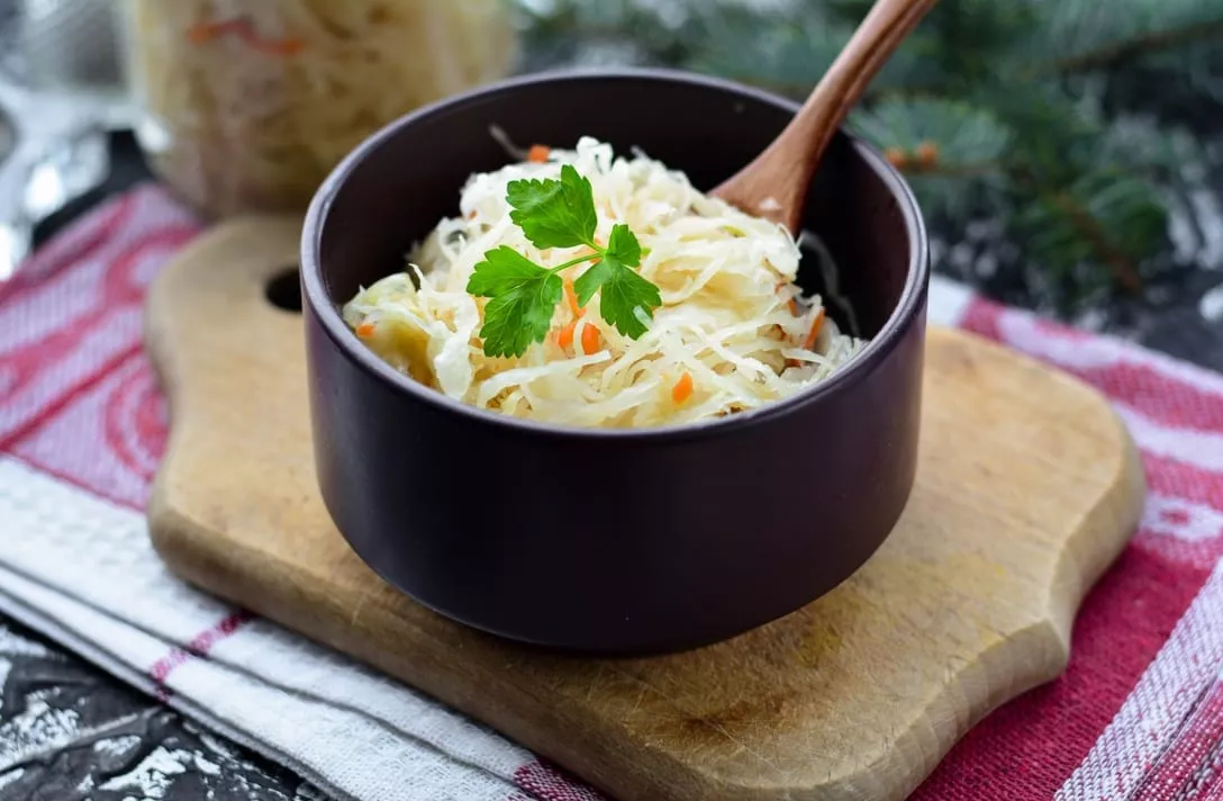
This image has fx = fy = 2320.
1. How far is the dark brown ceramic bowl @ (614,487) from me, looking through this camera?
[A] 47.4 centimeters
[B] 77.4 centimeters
A
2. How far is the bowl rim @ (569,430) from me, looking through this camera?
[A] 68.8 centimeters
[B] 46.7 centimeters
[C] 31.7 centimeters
B
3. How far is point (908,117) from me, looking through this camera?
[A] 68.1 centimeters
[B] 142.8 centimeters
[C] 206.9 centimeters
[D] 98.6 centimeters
A
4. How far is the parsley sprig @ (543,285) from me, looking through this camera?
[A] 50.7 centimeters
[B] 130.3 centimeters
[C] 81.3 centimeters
A
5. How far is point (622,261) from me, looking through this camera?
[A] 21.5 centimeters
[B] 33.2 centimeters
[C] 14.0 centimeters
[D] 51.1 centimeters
D
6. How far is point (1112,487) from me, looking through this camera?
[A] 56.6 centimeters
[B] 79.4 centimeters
A
